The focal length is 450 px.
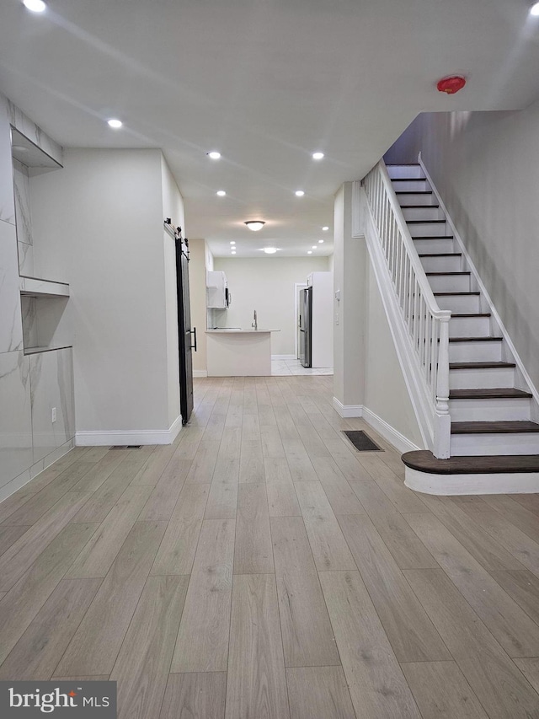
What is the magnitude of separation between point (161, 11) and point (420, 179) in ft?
13.8

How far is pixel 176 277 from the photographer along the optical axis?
489cm

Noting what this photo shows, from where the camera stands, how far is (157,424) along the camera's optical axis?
4301 millimetres

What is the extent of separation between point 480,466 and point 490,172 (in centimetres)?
257

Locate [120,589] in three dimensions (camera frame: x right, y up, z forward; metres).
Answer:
(-0.66, -1.02, 1.98)

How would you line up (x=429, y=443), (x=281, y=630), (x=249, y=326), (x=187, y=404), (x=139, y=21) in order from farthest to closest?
(x=249, y=326) > (x=187, y=404) > (x=429, y=443) > (x=139, y=21) > (x=281, y=630)

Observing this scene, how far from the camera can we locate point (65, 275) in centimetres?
409

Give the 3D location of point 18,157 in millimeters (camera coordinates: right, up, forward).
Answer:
(-2106, 1699, 3752)

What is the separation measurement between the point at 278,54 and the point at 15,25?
139cm

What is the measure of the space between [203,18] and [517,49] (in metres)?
1.80

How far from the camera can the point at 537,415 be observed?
337cm

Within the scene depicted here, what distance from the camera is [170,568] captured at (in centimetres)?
214

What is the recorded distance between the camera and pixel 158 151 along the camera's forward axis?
404 centimetres

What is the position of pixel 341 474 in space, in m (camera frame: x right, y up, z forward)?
(0.55, -0.88, 3.43)

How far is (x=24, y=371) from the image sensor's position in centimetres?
327

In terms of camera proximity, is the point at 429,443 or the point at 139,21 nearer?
the point at 139,21

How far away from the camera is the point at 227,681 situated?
1469 mm

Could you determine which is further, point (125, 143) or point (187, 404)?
point (187, 404)

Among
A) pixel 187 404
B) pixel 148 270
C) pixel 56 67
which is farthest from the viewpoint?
pixel 187 404

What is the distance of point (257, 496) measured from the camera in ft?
9.93

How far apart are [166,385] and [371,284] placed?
2.45 meters

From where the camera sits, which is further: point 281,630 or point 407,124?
point 407,124

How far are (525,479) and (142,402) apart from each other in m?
3.23
